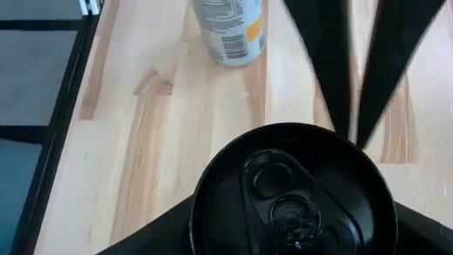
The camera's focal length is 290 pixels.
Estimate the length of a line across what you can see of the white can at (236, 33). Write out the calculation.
True size ≈ 5.6 cm
Edges: (202, 33), (265, 33)
Size in pixels = 265 - 202 = 63 px
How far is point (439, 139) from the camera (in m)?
0.240
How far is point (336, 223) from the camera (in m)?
0.075
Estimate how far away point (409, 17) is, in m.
0.071
